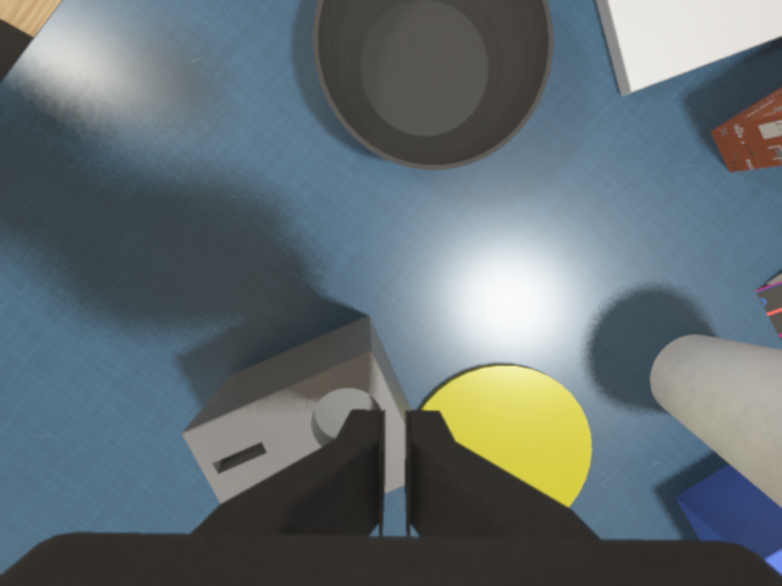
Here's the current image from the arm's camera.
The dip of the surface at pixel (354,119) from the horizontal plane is 62°.
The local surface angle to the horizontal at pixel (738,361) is 84°.
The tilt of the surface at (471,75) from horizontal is 0°.
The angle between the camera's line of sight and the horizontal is 80°.
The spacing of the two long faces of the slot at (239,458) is 0.5 cm.
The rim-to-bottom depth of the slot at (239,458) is 0.9 cm.
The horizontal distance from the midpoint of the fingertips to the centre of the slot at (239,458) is 6.2 cm.
